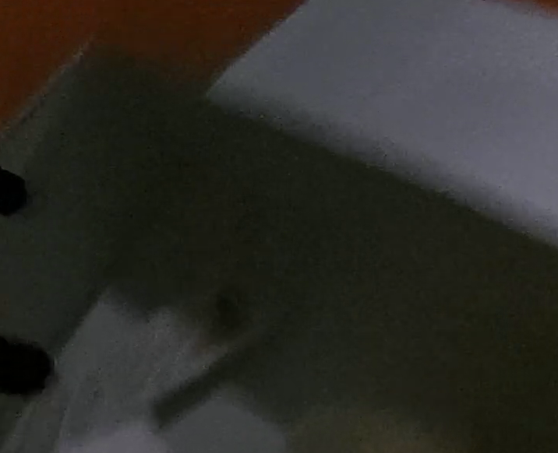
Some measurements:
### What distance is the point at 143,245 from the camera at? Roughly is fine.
38 centimetres

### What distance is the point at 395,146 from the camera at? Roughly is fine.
36 centimetres

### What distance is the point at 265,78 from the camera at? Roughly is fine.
43 centimetres

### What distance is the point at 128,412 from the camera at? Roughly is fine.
32 centimetres

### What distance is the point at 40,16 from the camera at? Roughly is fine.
65 centimetres

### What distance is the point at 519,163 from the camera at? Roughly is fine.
33 centimetres

